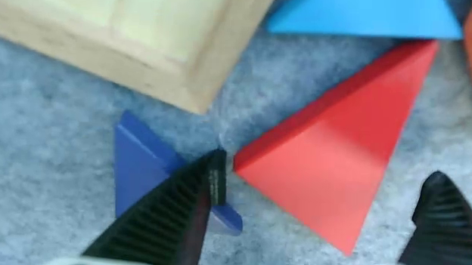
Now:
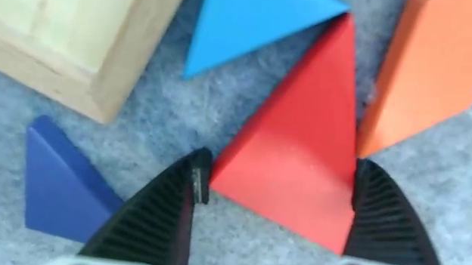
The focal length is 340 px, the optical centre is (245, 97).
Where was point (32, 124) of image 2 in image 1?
[119, 121]
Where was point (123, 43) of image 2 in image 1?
[221, 27]
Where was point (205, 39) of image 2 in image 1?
[315, 13]
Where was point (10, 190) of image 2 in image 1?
[93, 184]
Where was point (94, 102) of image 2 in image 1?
[188, 93]
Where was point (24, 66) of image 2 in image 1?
[111, 63]
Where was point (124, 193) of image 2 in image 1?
hidden
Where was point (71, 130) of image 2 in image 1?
[153, 120]
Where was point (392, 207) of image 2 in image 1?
on the gripper
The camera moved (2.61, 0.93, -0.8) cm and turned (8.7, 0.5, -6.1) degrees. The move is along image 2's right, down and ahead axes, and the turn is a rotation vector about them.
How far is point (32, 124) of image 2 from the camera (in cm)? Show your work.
In image 1: (119, 121)
Lens distortion: small
Corrected for the turn = (119, 121) rotated by (-8.7, -0.5, 6.1) degrees = (108, 160)
Shift in x = 108 - 32 = 76 px
Pixels from centre = 108 - 245 = -137 px
Depth = (focal length × move right - pixels from centre × move ahead) / shift = (340 × 2.61 - (-137) × (-0.8)) / 76 = (887.4 - 109.6) / 76 = 777.8 / 76 = 10.2 cm
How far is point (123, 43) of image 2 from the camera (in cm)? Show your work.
In image 1: (221, 27)
Lens distortion: small
Corrected for the turn = (221, 27) rotated by (-8.7, -0.5, 6.1) degrees = (223, 77)
Shift in x = 223 - 123 = 100 px
Pixels from centre = 223 - 245 = -22 px
Depth = (focal length × move right - pixels from centre × move ahead) / shift = (340 × 2.61 - (-22) × (-0.8)) / 100 = (887.4 - 17.6) / 100 = 869.8 / 100 = 8.7 cm
